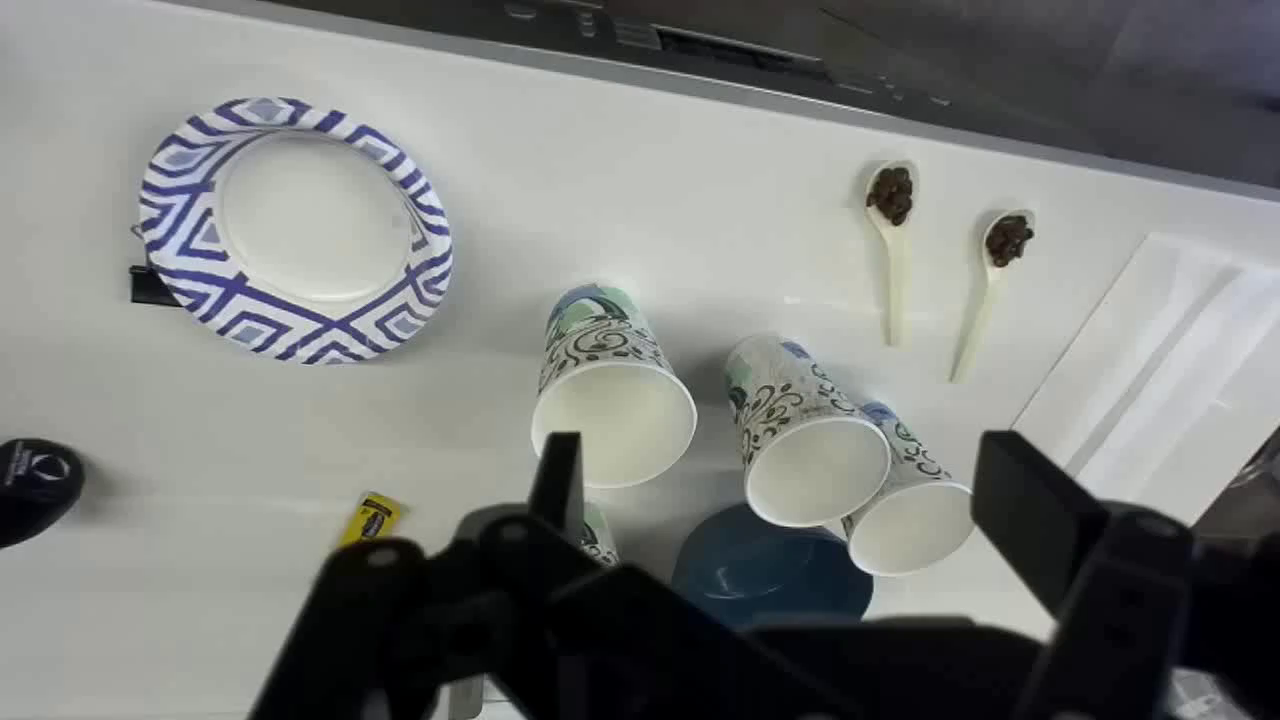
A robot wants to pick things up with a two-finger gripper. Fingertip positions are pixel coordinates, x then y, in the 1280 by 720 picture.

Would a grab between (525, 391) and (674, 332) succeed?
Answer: Yes

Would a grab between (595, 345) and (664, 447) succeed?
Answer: No

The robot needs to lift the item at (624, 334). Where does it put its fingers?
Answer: [[574, 440], [693, 355]]

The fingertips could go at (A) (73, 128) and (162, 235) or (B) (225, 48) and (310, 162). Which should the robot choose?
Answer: B

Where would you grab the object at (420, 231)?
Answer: [[364, 281], [420, 341]]

